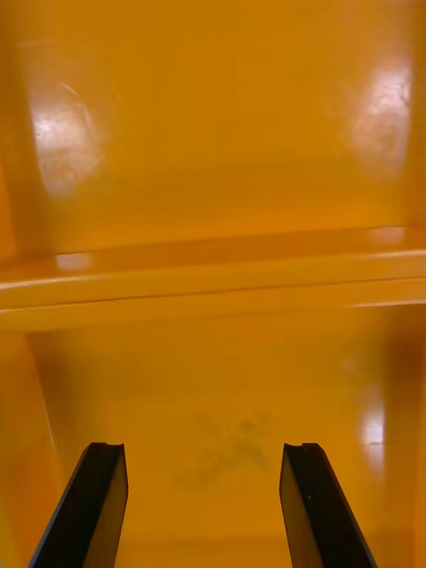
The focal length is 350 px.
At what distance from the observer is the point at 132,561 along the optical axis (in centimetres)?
32.0

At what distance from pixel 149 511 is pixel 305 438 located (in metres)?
0.152

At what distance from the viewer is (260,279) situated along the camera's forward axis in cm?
18.5

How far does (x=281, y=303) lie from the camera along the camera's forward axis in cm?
18.8

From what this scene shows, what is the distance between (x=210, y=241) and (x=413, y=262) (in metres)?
0.123

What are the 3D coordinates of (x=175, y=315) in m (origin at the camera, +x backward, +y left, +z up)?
(-0.192, 0.016, -0.017)

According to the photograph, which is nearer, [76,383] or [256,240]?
[256,240]

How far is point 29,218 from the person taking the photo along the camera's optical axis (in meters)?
0.246

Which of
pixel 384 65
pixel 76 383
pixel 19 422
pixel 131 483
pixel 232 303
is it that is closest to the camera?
pixel 232 303

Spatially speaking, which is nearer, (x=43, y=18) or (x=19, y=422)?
(x=43, y=18)

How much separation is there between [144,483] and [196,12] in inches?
13.84

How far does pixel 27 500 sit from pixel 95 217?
213 mm

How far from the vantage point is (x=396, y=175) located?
9.07 inches

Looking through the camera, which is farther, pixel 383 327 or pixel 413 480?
pixel 413 480

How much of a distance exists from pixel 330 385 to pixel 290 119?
195 mm

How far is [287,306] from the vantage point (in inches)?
7.42

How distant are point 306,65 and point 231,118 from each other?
5.6cm

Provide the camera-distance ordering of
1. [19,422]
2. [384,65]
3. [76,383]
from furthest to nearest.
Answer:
1. [76,383]
2. [19,422]
3. [384,65]

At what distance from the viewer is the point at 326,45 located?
21.4cm

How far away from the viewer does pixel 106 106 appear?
0.741ft

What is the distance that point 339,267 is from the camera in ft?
0.598

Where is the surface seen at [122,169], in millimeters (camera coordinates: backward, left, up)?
(-235, 56, 77)

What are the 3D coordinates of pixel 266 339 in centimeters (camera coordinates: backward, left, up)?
(-26.2, -4.6, -4.2)
